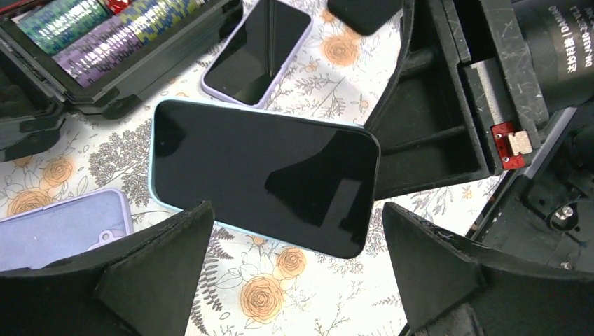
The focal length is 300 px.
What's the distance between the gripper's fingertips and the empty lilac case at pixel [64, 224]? 9.9 inches
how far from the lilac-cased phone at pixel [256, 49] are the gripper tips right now 10.1 inches
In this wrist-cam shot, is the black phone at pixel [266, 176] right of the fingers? nope
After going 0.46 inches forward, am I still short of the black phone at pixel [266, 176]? yep
